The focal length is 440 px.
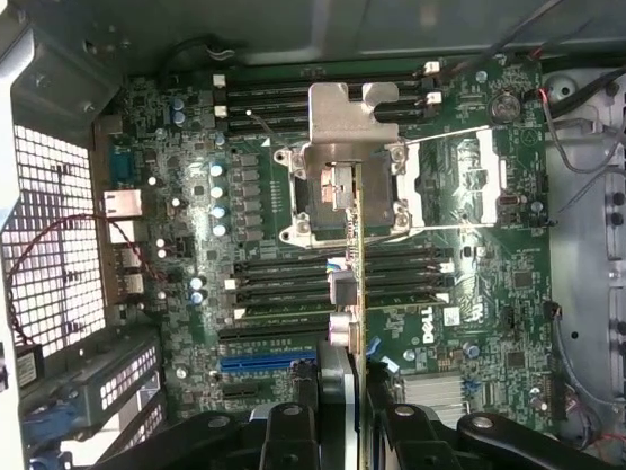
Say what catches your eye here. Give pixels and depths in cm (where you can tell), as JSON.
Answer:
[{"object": "gpu", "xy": [352, 287]}, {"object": "motherboard", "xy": [485, 298], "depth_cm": 31.8}, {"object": "CPU socket", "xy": [379, 204], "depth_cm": 31.3}]

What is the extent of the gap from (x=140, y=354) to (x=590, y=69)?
1.247ft

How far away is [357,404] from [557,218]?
0.26 meters

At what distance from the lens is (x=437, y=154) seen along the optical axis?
315 mm

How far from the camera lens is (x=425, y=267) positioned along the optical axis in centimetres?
31.3

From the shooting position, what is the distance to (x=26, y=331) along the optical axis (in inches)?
7.84

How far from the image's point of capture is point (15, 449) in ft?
0.54

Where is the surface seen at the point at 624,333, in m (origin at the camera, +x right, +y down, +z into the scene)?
(0.239, 0.075, 0.333)

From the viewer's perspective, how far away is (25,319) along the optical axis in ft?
0.65

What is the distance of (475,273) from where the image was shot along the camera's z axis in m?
0.32

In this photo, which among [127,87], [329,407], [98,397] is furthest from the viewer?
[127,87]

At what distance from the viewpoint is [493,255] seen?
318 millimetres

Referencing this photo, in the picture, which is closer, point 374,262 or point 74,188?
point 74,188

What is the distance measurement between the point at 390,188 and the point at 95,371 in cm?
21.3

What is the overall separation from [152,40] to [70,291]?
153mm

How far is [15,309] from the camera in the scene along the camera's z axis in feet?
0.59

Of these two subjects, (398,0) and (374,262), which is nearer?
(398,0)

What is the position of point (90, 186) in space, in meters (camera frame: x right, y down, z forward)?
(-0.137, -0.030, 0.274)
